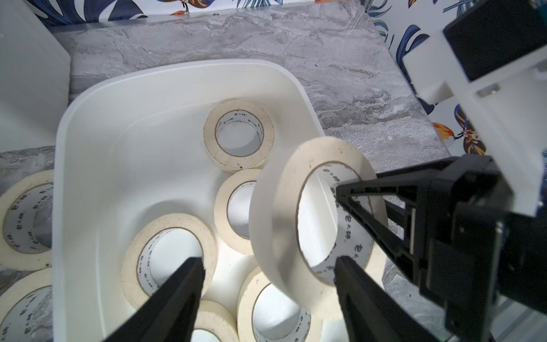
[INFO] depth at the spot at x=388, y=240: 14.3 centimetres
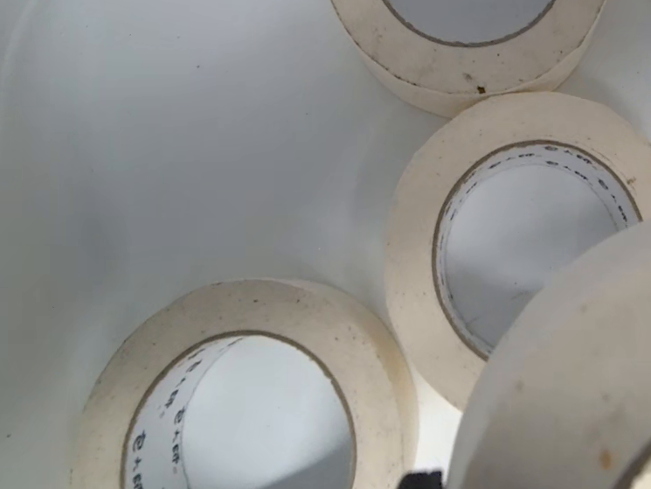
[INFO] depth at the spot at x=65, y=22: 29.9 centimetres
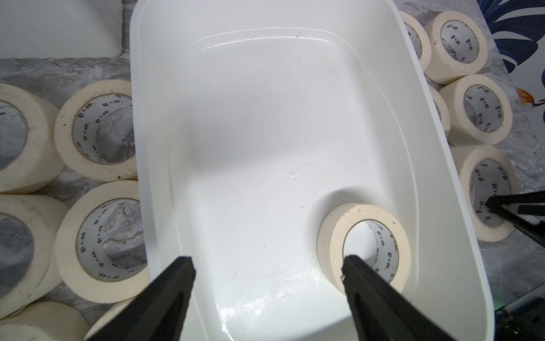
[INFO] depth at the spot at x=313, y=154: 28.9 centimetres
